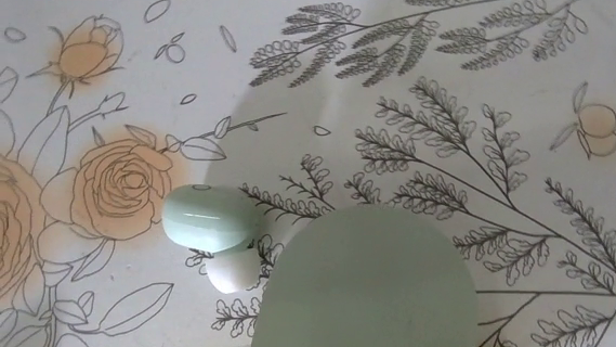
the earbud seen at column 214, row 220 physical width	1.8 cm
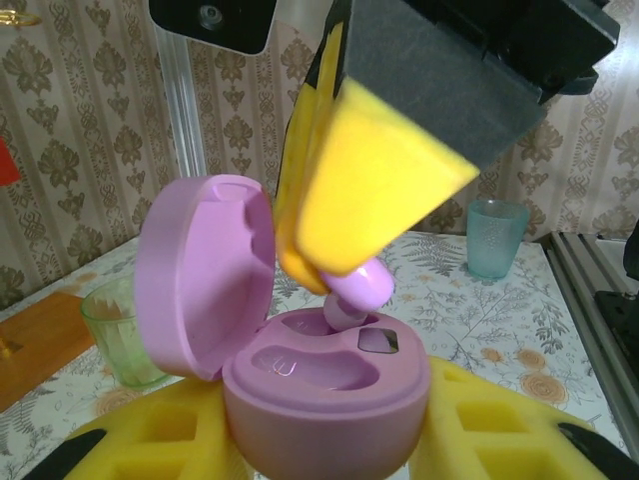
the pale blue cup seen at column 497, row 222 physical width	6.8 cm
